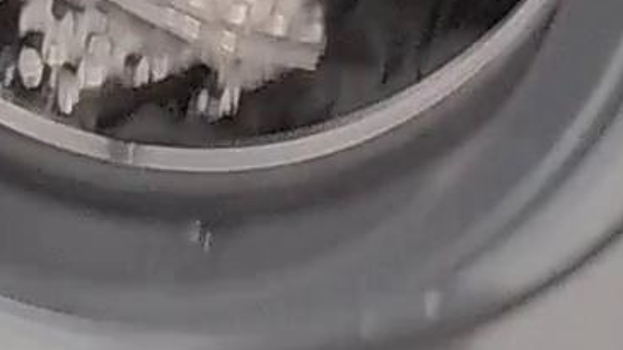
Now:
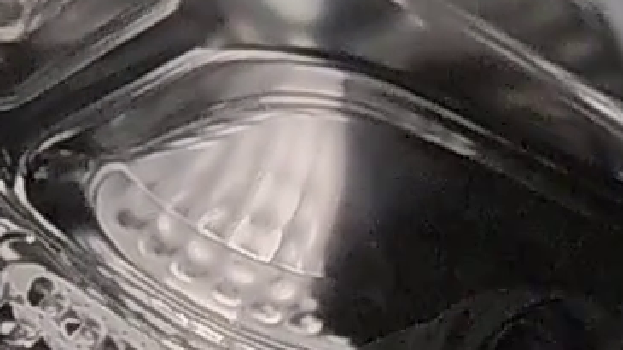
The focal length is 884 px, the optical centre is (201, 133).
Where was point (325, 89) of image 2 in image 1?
out of view
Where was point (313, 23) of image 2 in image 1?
out of view
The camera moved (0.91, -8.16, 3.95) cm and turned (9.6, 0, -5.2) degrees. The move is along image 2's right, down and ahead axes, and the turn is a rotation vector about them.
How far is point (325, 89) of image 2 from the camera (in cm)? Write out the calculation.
In image 1: out of view, so can't triangulate
Estimated depth ≈ 39.5 cm
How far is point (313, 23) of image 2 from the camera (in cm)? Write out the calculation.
In image 1: out of view, so can't triangulate
Estimated depth ≈ 38.3 cm
